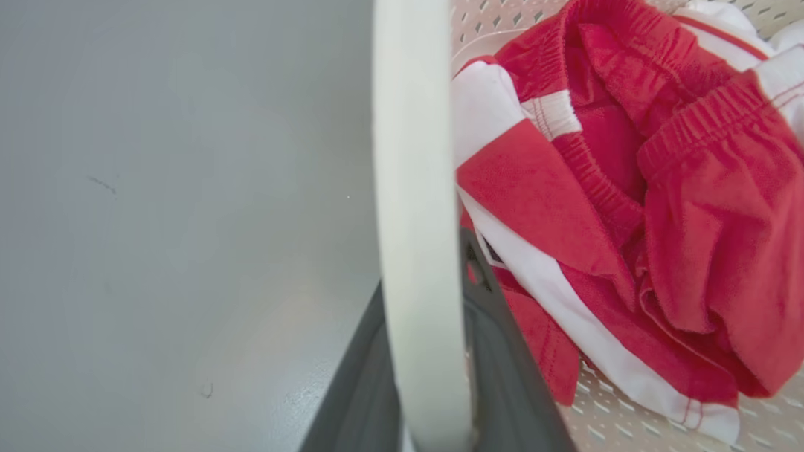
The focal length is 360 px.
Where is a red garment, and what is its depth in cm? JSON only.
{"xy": [659, 196], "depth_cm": 13.1}
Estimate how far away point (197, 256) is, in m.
0.198
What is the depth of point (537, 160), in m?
0.132
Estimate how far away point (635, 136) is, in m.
0.146
